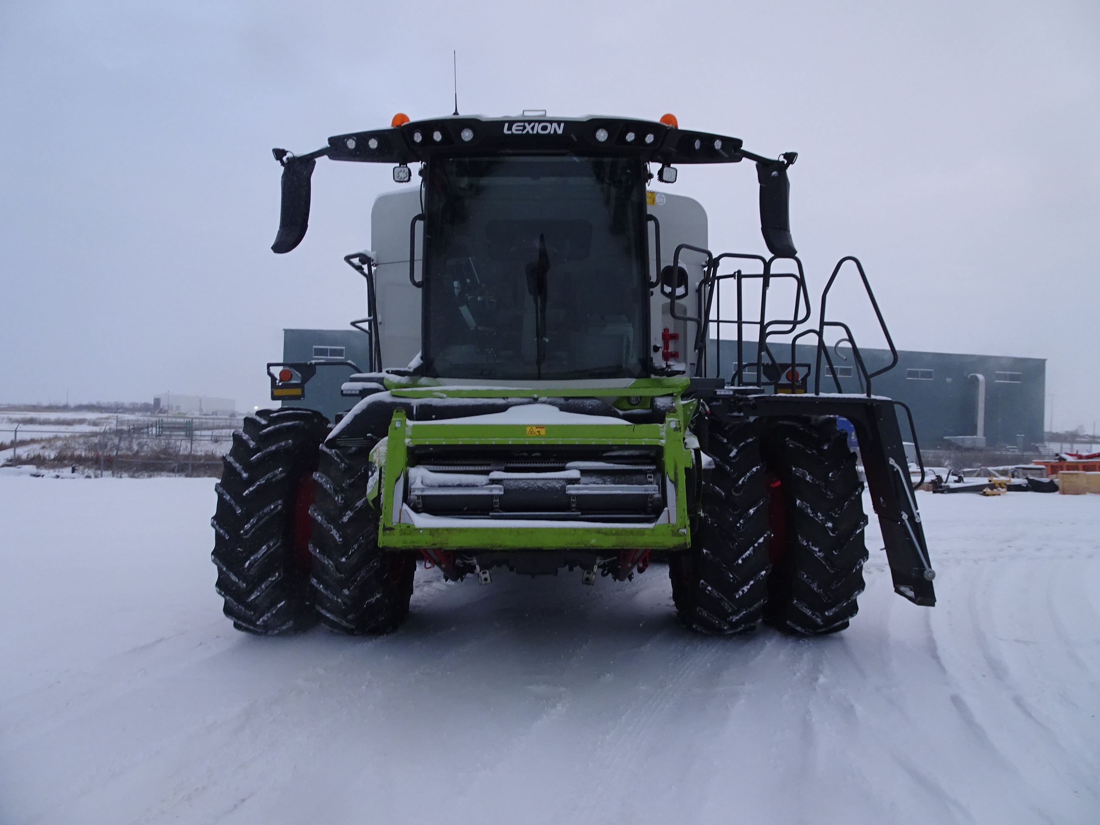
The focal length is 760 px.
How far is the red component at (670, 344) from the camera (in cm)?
690.0
